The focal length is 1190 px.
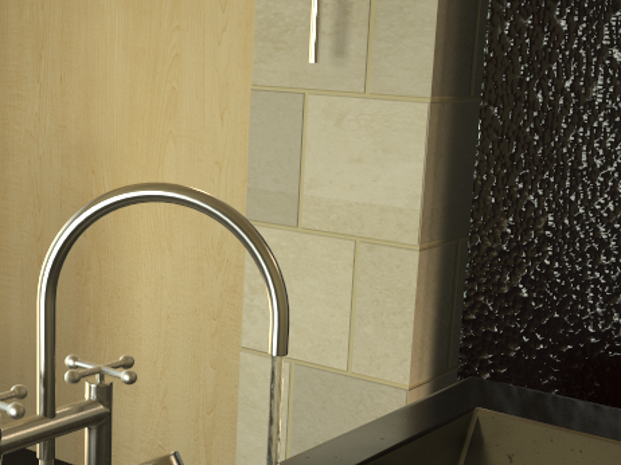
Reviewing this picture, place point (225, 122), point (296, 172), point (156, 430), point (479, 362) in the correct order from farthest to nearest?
point (156, 430)
point (225, 122)
point (296, 172)
point (479, 362)

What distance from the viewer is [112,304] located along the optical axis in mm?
3520

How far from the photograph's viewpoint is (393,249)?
8.48 ft

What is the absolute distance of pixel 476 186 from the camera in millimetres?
2479

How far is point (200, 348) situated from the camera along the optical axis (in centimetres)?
334

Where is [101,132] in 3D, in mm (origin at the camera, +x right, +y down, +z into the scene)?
(-609, -291, 3466)

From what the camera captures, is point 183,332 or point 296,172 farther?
point 183,332

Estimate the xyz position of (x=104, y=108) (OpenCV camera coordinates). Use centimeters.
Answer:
(-60, -36, 345)

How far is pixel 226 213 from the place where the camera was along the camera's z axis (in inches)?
45.5

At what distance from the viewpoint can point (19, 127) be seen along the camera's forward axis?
3655mm

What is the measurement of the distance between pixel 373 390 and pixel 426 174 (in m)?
0.50

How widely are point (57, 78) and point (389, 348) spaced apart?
149 cm

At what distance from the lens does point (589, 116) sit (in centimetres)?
233

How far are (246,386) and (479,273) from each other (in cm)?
68

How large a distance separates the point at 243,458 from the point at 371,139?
2.82 ft

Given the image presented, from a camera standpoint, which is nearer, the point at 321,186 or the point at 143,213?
the point at 321,186

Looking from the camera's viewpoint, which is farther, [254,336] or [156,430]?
[156,430]

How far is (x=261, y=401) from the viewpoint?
9.28 ft

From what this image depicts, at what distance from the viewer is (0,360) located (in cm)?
383

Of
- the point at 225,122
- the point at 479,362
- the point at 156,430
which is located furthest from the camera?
the point at 156,430

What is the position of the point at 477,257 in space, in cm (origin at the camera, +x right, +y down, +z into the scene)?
(34, 5, 249)

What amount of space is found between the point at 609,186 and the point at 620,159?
2.2 inches

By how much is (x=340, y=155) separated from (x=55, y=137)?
126cm
